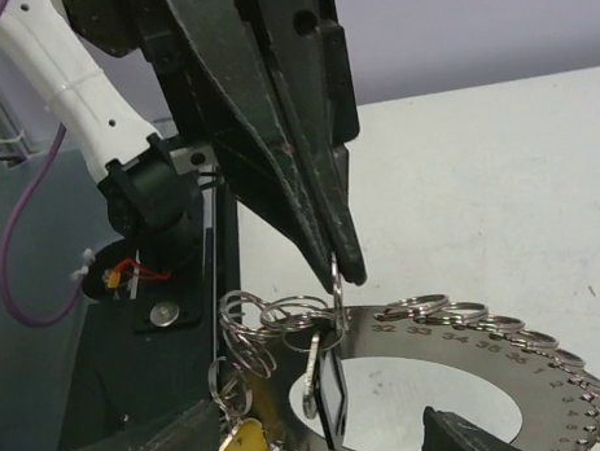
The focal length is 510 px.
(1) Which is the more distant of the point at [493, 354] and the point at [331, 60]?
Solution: The point at [331, 60].
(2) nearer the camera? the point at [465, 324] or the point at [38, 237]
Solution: The point at [465, 324].
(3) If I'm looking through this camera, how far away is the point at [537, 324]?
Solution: 45.5 cm.
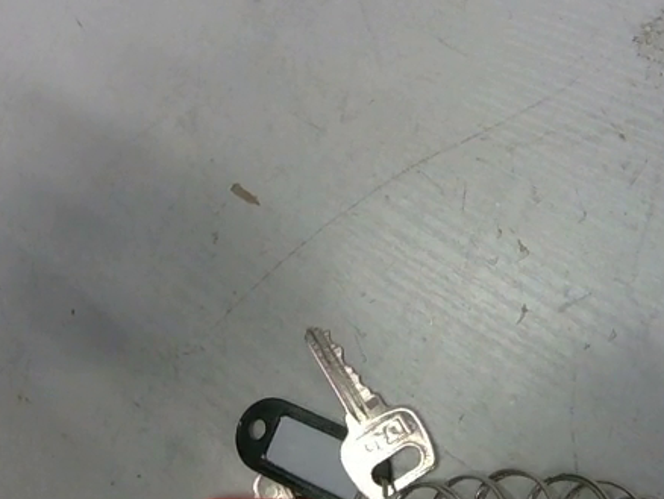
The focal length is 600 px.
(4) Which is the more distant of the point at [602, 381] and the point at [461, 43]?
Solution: The point at [461, 43].
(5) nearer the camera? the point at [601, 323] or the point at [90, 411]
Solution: The point at [601, 323].
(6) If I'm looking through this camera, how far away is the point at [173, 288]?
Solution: 18.5 cm.
